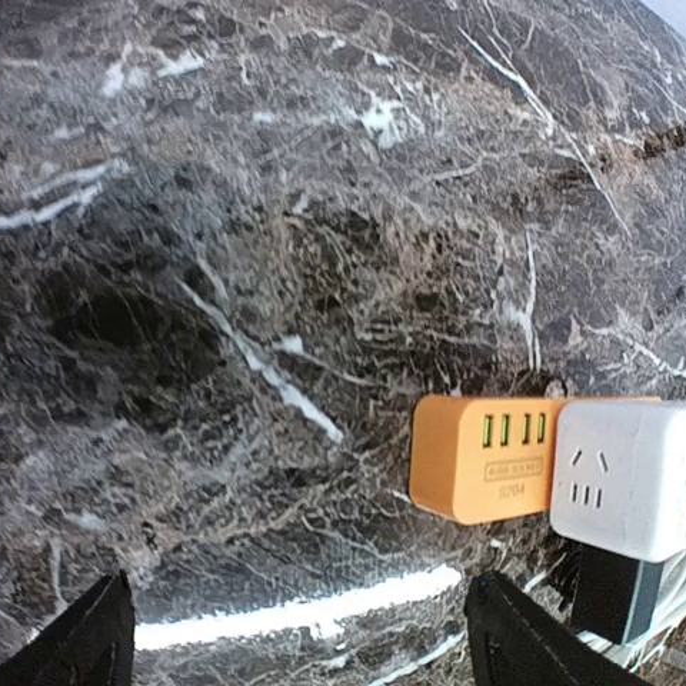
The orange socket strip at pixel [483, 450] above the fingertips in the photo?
yes
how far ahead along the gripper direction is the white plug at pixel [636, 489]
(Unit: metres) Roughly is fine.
0.04 m
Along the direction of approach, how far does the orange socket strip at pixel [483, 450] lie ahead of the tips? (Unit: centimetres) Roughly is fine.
8 cm
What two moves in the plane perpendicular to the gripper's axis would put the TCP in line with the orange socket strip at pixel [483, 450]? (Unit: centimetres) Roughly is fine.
right by 7 cm, down by 2 cm
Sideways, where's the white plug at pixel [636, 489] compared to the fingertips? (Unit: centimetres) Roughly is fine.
right by 12 cm
